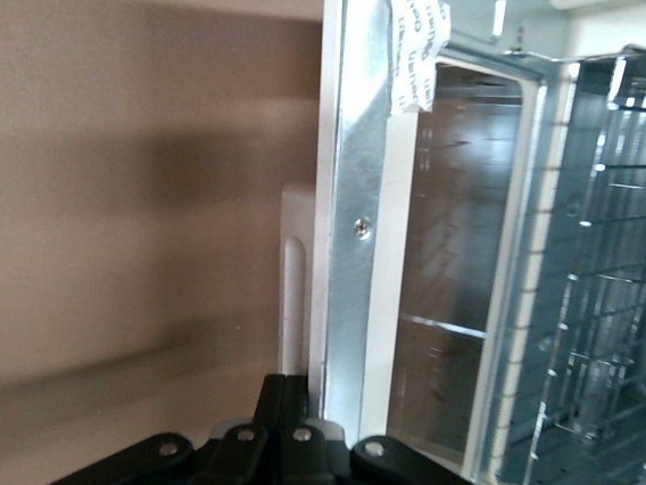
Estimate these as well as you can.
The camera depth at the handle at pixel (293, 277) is 15.2 centimetres.
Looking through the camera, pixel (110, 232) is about 17.7 centimetres away.
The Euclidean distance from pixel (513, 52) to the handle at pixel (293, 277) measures 13.0 centimetres.
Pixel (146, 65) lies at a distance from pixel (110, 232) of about 6.8 centimetres.
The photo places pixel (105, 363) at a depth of 18.9 centimetres.
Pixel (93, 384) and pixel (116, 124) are 11.1 centimetres apart.
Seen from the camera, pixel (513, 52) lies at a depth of 18.0 centimetres.
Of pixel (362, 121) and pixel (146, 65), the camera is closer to pixel (362, 121).
